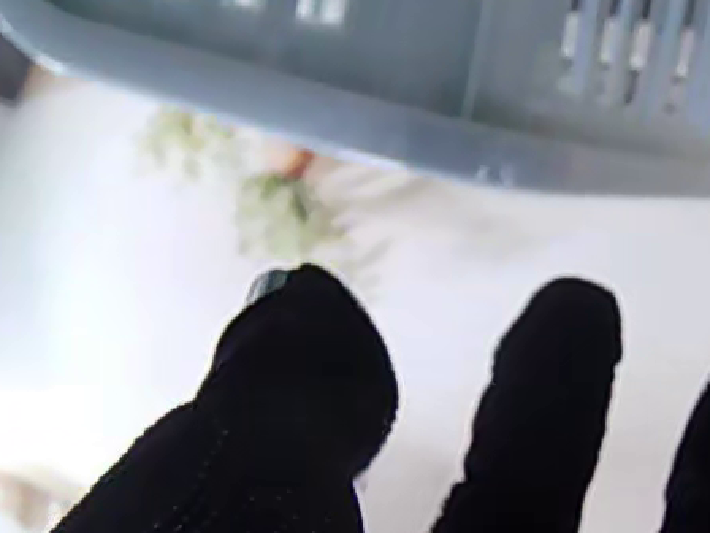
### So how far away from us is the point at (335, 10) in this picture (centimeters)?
19.5 centimeters.

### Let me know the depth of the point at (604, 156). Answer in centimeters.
21.7 centimeters.

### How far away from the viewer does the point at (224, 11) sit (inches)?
8.2 inches.

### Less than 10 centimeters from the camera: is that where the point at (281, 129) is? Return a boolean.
False

